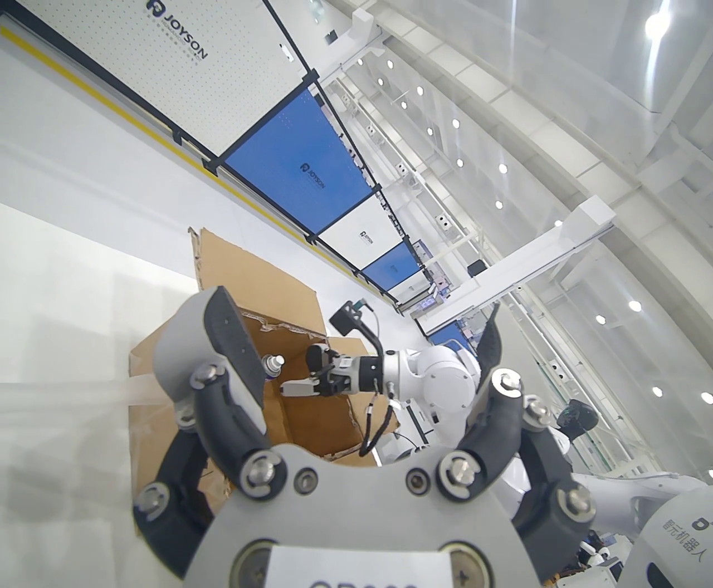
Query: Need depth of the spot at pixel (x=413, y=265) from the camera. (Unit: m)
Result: 5.0
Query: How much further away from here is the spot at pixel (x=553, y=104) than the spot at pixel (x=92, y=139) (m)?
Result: 4.9
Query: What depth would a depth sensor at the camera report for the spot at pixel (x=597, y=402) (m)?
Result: 7.5
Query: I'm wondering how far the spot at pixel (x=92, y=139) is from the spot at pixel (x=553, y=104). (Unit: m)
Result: 8.7
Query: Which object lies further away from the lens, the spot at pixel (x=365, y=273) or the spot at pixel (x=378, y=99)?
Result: spot at pixel (x=378, y=99)
